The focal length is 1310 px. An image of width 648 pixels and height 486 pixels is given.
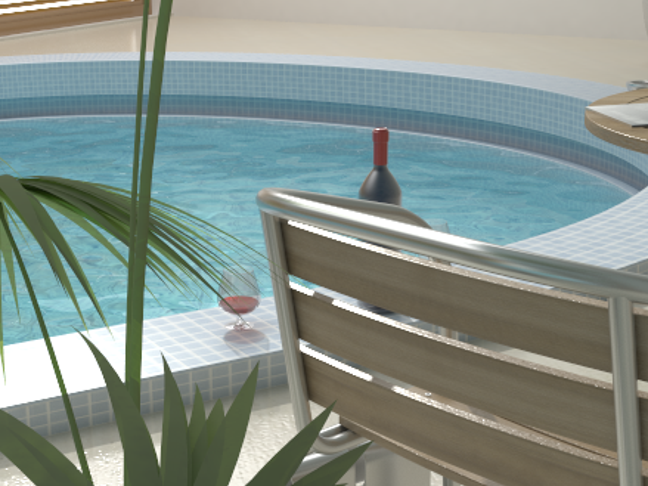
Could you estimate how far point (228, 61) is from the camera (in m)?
7.50

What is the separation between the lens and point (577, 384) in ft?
4.45

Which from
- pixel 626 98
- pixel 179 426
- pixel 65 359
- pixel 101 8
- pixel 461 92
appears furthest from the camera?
pixel 101 8

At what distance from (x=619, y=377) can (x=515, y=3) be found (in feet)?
26.8

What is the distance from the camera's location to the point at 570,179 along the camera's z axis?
19.7 feet

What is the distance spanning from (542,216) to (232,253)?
4.36ft

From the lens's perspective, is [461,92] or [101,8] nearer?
[461,92]

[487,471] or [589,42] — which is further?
[589,42]

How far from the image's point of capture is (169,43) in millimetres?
8988

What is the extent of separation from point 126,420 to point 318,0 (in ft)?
31.1

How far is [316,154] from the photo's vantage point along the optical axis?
21.6ft

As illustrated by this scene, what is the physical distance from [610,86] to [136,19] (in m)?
5.07

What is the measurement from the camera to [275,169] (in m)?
6.26

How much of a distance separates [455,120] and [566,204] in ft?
5.08

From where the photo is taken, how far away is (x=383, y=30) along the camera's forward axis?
9.57m

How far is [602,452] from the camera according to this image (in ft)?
5.69

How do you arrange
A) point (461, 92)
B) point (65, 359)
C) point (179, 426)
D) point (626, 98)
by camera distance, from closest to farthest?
point (179, 426)
point (626, 98)
point (65, 359)
point (461, 92)

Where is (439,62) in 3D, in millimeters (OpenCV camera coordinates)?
(678, -1071, 7876)

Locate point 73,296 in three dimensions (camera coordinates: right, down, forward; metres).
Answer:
(-0.27, 0.06, 1.37)

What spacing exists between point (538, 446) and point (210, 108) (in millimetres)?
6426

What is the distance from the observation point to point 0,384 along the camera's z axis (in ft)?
8.78

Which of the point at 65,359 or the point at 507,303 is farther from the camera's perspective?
the point at 65,359

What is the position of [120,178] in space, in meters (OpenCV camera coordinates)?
(-0.96, -0.31, 6.10)
